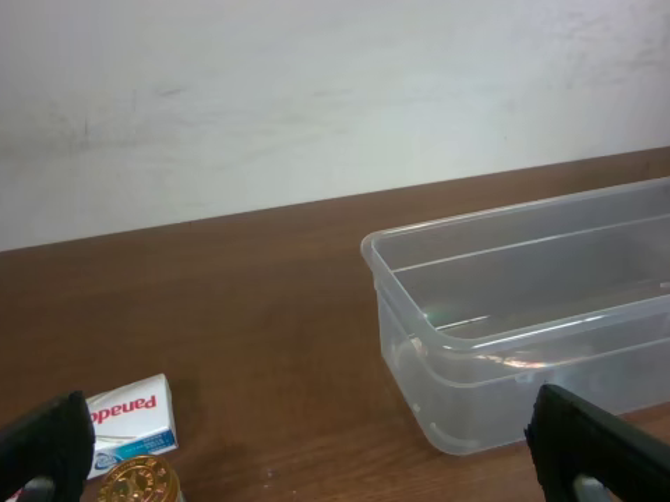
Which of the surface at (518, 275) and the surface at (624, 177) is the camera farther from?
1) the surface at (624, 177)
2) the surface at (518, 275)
1
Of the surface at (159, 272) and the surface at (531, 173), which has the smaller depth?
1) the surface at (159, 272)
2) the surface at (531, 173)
1
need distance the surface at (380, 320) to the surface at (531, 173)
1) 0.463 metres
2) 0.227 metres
1
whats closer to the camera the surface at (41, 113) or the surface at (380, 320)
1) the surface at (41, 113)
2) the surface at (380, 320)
2
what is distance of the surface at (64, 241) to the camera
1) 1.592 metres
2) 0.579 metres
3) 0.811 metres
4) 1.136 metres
2
